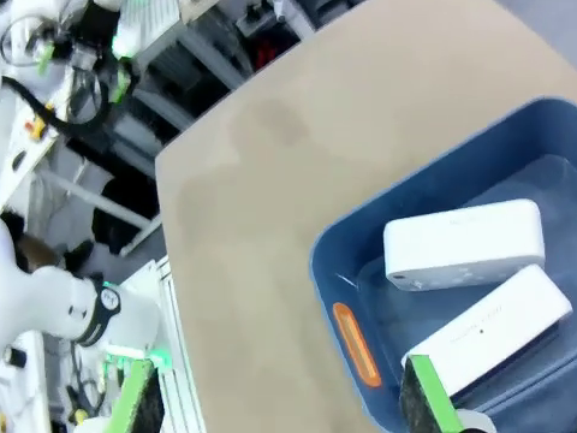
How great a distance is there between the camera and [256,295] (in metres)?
0.53

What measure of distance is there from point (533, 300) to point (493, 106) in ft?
0.86

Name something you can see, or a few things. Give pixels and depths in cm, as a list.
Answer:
- basket [331, 255]: 40.5 cm

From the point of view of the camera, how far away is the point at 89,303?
27.15 inches

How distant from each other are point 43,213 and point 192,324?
10.999ft

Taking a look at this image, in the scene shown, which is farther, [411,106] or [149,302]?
[149,302]

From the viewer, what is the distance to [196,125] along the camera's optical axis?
752mm

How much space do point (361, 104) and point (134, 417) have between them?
20.46 inches

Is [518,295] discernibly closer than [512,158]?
Yes

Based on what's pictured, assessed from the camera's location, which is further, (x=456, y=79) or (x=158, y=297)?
(x=158, y=297)

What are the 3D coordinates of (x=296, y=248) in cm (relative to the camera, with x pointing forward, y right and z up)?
(52.2, 0.9, -3.8)

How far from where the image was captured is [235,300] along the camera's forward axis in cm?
54.2

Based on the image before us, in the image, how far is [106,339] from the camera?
2.378 feet

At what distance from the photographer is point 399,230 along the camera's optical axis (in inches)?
14.30

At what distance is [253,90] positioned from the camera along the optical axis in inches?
27.74

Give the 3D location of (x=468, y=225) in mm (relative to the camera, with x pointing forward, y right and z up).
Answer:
(331, 145, -6)

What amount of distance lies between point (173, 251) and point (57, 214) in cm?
297.1

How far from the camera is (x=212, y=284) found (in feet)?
1.89
